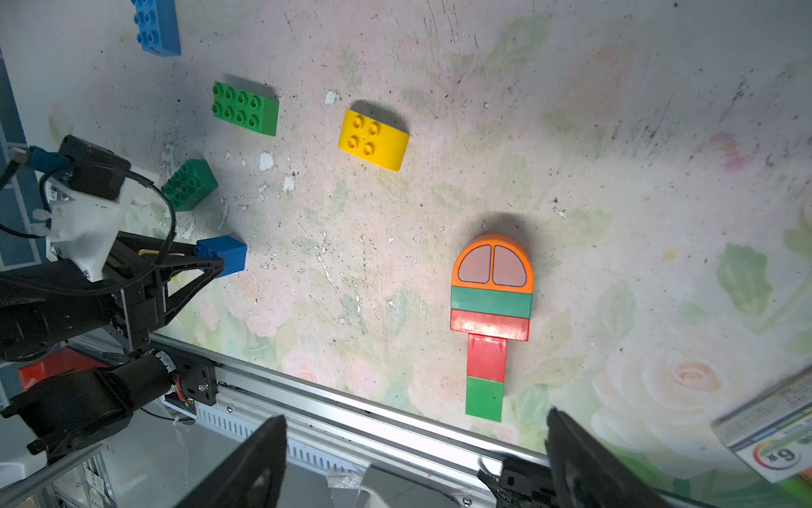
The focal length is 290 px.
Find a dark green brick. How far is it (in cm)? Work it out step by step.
Pixel: (483, 390)
Edge pixels: (482, 417), (485, 379)
Span in the image = √((485 - 482)² + (417 - 379)²) = 38 px
Actual span ≈ 3.5 cm
Depth = focal length · actual span / span in the image = 290 · 3.5 / 38 = 26.7 cm
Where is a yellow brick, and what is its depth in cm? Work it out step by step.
Pixel: (370, 140)
Edge pixels: (341, 128), (403, 154)
Span in the image = √((403 - 341)² + (154 - 128)²) = 67 px
Actual span ≈ 5.9 cm
Depth = focal length · actual span / span in the image = 290 · 5.9 / 67 = 25.5 cm
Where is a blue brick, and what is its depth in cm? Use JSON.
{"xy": [156, 20], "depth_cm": 29.7}
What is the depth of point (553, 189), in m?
0.228
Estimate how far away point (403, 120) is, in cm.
25.5
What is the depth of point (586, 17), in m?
0.199
